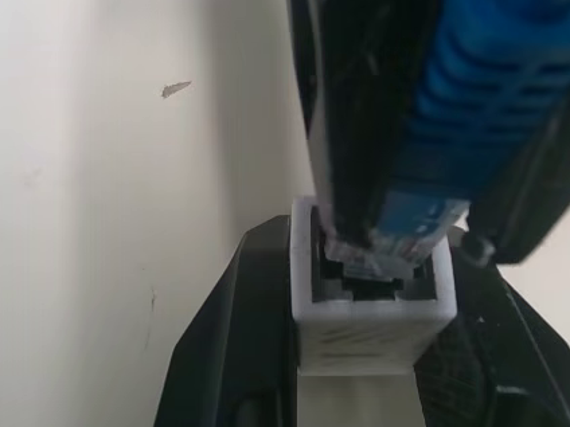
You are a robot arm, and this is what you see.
* **camera depth of the white coupler at pixel [371, 312]:** 6.6 cm
* **camera depth of the spot at pixel [215, 120]:** 12.1 cm
* **camera depth of the spot at pixel [93, 324]:** 10.7 cm
* **camera depth of the spot at pixel [133, 230]:** 11.3 cm
* **camera depth of the spot at pixel [152, 283]:** 10.9 cm
